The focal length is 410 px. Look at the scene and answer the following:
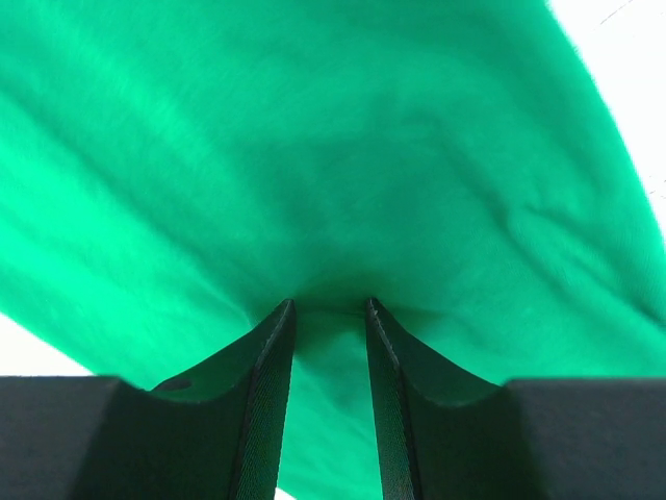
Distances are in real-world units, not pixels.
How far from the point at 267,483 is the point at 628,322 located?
11.9 cm

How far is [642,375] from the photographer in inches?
5.60

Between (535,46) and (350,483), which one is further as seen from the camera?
(350,483)

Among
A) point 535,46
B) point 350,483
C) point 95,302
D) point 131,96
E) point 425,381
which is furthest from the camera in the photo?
point 350,483

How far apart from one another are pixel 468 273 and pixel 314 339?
6.3cm

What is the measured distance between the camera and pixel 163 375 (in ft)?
0.614

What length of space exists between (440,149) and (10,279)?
178 millimetres

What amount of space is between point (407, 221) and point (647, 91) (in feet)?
0.224

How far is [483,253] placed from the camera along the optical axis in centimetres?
12.9

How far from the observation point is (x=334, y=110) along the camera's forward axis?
0.369 feet

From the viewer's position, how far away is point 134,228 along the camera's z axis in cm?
14.3

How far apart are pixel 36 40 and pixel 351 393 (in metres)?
0.161

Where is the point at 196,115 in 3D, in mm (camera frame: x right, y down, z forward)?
(-40, -40, 118)

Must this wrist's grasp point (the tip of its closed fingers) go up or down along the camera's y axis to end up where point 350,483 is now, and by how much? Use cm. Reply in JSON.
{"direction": "down", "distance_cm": 10.0}

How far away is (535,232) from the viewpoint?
120 millimetres

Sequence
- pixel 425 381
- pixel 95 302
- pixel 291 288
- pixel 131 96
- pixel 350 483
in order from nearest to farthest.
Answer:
1. pixel 425 381
2. pixel 131 96
3. pixel 291 288
4. pixel 95 302
5. pixel 350 483

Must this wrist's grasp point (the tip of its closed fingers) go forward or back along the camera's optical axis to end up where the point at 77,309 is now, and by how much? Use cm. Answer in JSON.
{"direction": "forward", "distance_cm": 2.5}

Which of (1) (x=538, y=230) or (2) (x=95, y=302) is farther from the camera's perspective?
(2) (x=95, y=302)

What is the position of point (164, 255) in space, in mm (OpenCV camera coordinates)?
(-61, 0, 147)

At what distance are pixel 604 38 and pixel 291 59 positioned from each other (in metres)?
0.075

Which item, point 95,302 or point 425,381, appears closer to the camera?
point 425,381

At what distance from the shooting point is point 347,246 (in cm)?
13.4

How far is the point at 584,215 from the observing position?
114 millimetres

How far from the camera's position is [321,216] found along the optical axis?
5.09 inches

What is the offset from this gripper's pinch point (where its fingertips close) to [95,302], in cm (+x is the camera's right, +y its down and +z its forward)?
(-9.8, 0.1, 2.0)

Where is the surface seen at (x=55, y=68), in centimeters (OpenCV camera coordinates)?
(-8.2, -5.5, 11.9)

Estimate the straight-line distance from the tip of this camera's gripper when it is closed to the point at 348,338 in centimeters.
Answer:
1.6
